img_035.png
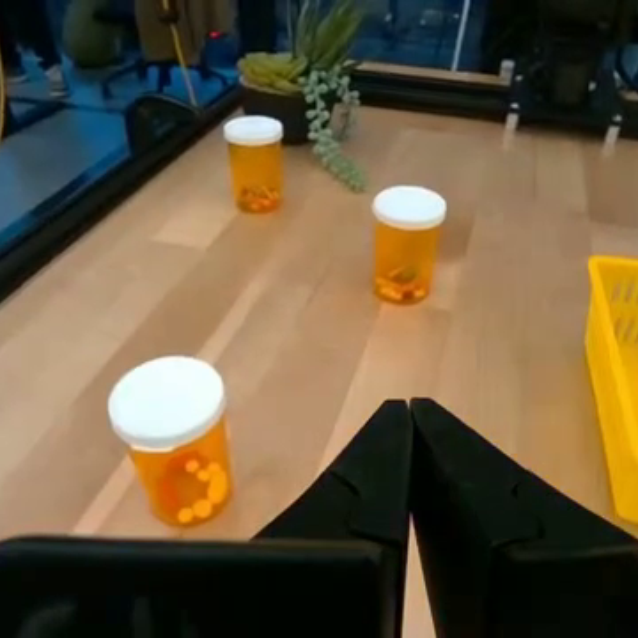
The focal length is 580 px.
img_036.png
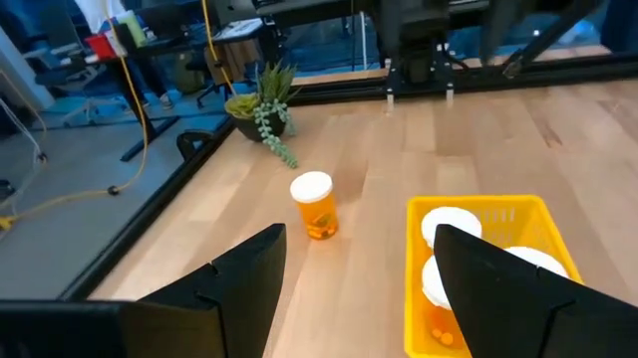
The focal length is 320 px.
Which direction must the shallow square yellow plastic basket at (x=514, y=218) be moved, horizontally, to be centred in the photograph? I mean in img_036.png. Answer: Left
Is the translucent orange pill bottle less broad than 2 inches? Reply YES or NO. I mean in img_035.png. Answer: YES
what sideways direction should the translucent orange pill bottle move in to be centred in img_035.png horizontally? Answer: Right
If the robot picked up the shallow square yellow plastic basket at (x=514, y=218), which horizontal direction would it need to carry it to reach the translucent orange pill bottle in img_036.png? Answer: Left
